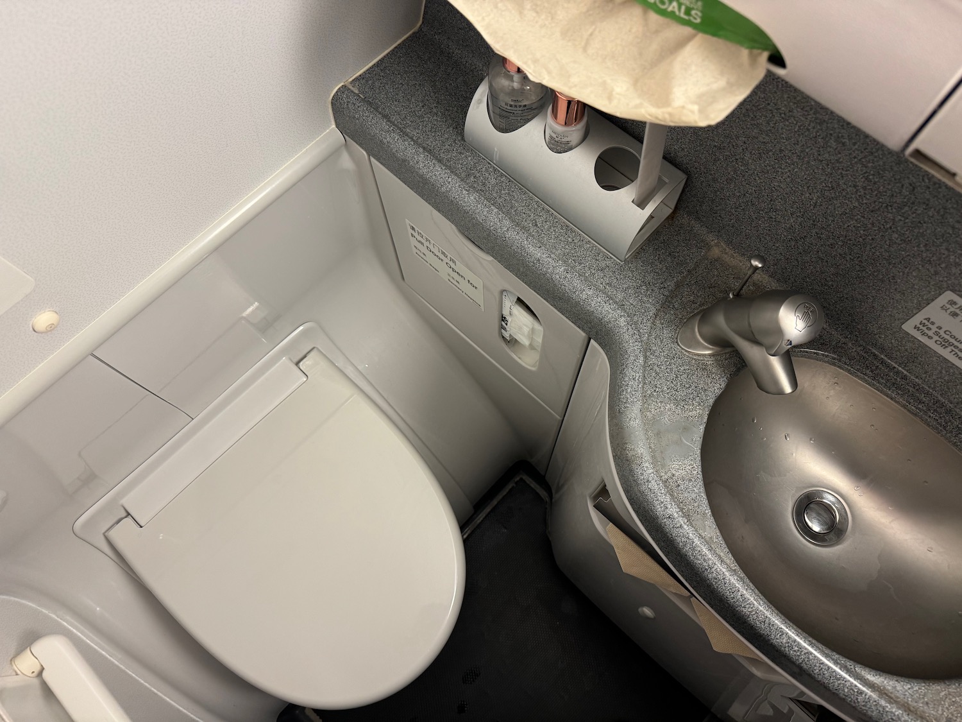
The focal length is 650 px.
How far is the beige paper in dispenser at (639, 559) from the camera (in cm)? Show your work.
Endpoints: (608, 524), (686, 596)
Actual span ≈ 12.5 cm
Span in the image = √((686 − 608)² + (596 − 524)²) = 106 px
Depth = focal length × actual span / span in the image = 650 × 12.5 / 106 = 76.7 cm
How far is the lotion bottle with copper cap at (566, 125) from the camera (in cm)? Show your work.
Endpoints: (557, 91), (557, 153)
Actual span ≈ 6.5 cm
Span in the image = 153 − 91 = 62 px
Depth = focal length × actual span / span in the image = 650 × 6.5 / 62 = 68.1 cm
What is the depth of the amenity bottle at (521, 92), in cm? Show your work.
Endpoints: (505, 58), (505, 133)
Actual span ≈ 8.2 cm
Span in the image = 133 − 58 = 75 px
Depth = focal length × actual span / span in the image = 650 × 8.2 / 75 = 71.1 cm
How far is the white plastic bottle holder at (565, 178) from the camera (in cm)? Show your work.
Endpoints: (480, 84), (661, 223)
Actual span ≈ 24.9 cm
Span in the image = √((661 − 480)² + (223 − 84)²) = 228 px
Depth = focal length × actual span / span in the image = 650 × 24.9 / 228 = 71.0 cm
